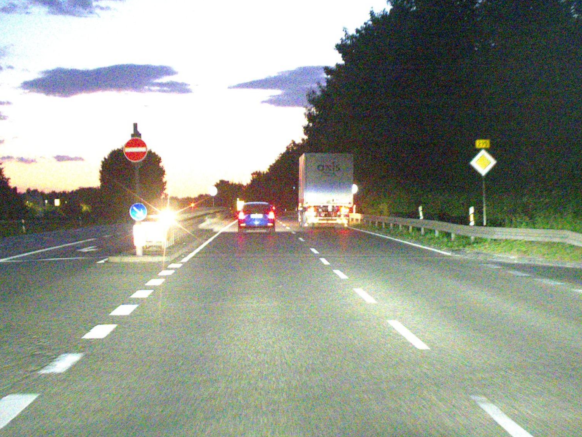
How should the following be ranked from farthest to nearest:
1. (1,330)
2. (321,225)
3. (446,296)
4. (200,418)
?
(321,225)
(446,296)
(1,330)
(200,418)

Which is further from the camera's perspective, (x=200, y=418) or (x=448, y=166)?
(x=448, y=166)

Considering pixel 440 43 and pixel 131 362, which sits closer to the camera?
pixel 131 362

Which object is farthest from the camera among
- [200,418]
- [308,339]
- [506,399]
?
[308,339]

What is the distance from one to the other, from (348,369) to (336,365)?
31cm

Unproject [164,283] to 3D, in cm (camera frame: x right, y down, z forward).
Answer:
(-249, 128, 2600)

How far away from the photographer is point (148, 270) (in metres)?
30.6

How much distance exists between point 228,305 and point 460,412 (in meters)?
10.7

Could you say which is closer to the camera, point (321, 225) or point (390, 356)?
point (390, 356)

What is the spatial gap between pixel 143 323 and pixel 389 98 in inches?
1580

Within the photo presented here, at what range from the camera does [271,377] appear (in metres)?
12.2

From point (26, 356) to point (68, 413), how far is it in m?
3.88

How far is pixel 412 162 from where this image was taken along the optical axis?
69.6m

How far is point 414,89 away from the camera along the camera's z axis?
55.6 metres

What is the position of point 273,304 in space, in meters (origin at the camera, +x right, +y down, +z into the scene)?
(-0.28, 1.35, 20.60)

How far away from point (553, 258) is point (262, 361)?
19323 millimetres

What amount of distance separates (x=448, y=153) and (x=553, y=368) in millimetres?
46139

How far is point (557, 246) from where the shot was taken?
3212 centimetres

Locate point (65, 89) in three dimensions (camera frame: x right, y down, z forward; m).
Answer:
(-5.50, -3.13, 32.04)

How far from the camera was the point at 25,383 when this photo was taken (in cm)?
1173

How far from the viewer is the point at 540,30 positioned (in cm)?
3975

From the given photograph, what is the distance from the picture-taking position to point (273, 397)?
1088cm

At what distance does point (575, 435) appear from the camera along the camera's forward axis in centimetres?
918
